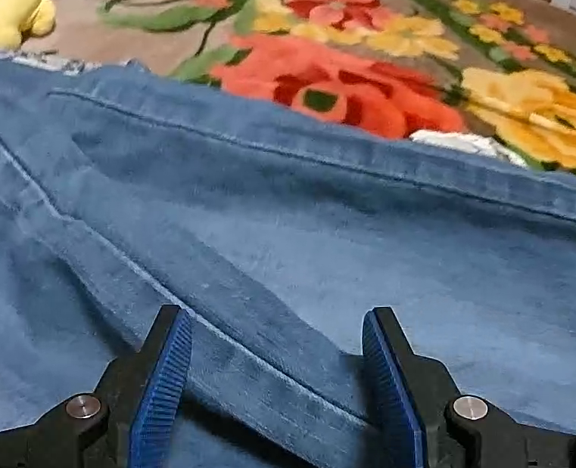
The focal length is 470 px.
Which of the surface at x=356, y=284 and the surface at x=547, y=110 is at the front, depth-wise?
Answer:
the surface at x=356, y=284
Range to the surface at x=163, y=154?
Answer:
approx. 0.172 metres
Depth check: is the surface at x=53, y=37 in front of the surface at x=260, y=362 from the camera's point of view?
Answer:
no
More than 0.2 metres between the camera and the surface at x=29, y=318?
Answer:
no
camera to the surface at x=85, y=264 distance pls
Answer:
approx. 0.131 metres
